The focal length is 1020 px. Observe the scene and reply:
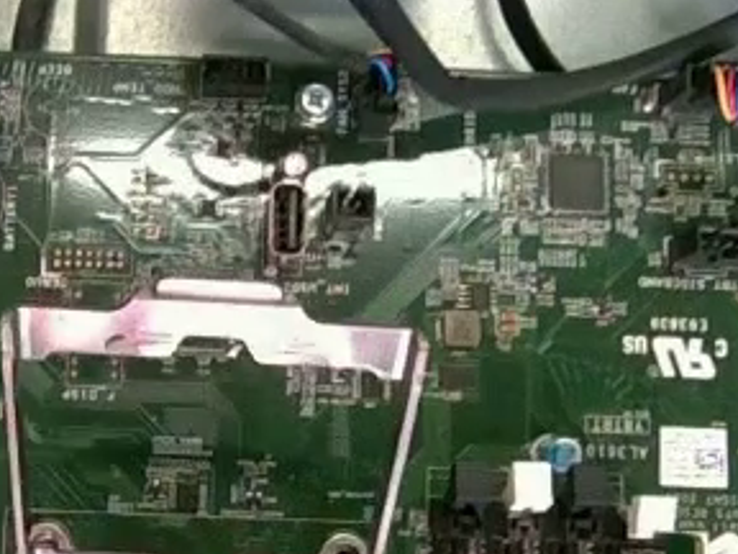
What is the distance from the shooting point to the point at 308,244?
0.20 meters

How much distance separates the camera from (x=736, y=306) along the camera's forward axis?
21.2 centimetres

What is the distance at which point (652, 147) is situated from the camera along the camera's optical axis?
21.6cm

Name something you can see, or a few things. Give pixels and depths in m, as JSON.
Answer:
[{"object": "circuit board", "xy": [144, 201], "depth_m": 0.195}, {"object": "cpu cover", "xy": [211, 342], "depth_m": 0.192}]

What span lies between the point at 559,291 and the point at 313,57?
69mm

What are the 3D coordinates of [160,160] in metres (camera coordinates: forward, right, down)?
(0.197, -0.041, -0.023)

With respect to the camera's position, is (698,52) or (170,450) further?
(698,52)

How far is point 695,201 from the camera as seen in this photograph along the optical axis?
216mm

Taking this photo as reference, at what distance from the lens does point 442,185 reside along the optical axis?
207 millimetres

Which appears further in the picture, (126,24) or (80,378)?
(126,24)

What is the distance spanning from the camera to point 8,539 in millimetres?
176

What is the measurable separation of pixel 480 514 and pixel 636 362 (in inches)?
1.86

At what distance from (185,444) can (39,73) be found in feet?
0.26

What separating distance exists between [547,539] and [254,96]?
0.10 metres

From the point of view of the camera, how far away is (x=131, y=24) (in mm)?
216

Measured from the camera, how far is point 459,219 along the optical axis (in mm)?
206

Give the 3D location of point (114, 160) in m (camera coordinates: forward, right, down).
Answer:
(0.196, -0.049, -0.023)
